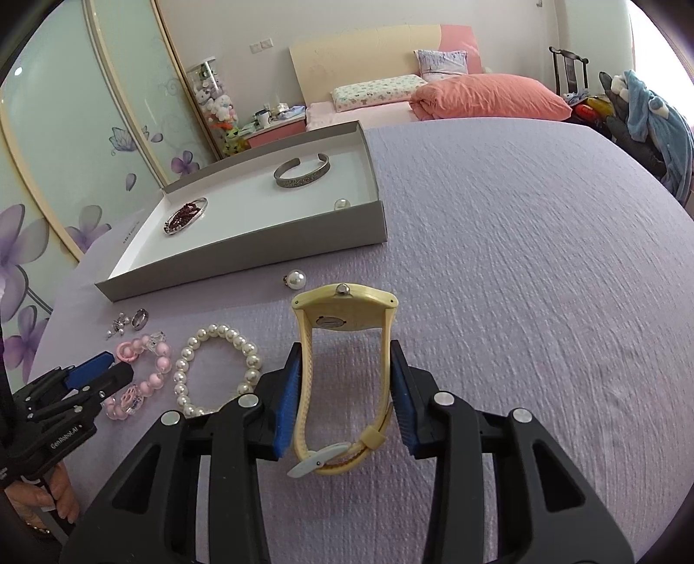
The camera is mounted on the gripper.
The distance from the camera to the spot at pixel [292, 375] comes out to 0.094m.
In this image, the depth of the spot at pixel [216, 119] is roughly 1.608m.
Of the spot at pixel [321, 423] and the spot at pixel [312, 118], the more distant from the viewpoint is the spot at pixel [312, 118].
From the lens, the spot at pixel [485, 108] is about 0.781m away.
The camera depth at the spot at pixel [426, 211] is 0.201m.
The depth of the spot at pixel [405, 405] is 0.079m.
